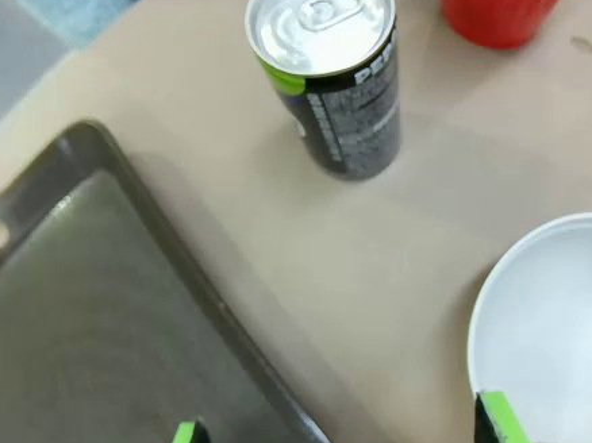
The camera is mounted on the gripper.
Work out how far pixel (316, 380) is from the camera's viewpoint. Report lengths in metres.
0.227 m.

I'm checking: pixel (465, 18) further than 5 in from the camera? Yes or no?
Yes.

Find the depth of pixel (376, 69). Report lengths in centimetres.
16.7 cm.

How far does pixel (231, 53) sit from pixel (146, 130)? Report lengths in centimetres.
6.8 cm.

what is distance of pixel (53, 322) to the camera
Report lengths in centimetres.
24.4 cm.

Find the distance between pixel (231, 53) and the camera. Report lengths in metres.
0.282 m.

